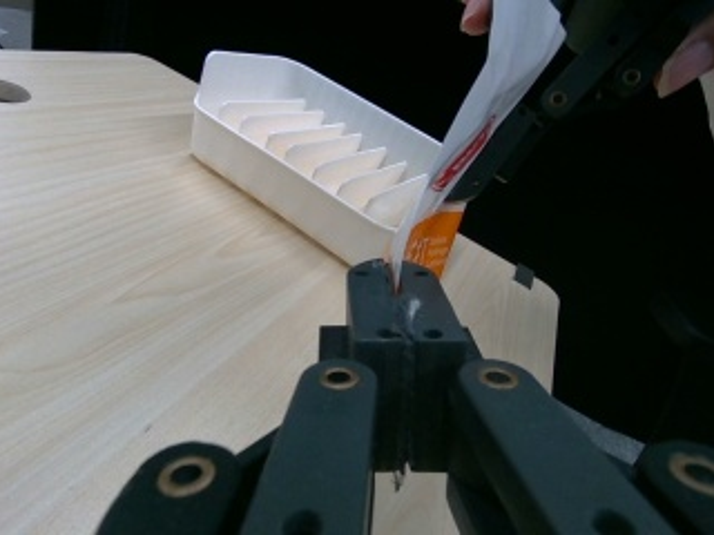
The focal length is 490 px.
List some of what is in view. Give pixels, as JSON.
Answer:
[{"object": "pouch", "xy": [483, 101]}]

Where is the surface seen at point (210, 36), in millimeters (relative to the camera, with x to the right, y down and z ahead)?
(-327, -516, 1071)

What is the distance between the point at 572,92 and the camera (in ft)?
0.546

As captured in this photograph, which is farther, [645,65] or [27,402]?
[27,402]

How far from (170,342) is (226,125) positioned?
20.6cm

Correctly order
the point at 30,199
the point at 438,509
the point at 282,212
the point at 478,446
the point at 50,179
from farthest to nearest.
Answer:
the point at 282,212 → the point at 50,179 → the point at 30,199 → the point at 438,509 → the point at 478,446

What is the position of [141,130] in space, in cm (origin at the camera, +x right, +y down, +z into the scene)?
(-20.2, -12.9, 45.0)

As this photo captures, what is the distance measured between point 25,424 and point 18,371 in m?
0.029

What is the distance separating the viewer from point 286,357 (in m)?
0.290

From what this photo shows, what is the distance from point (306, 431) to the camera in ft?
0.197

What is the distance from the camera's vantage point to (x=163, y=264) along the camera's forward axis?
12.30 inches

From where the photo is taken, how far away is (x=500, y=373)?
7.3 cm

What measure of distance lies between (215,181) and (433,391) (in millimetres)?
382

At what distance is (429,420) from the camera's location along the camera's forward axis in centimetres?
8.3

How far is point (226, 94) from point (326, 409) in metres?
0.433

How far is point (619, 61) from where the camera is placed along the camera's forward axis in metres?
0.161

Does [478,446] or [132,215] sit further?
[132,215]

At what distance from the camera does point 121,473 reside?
0.198m
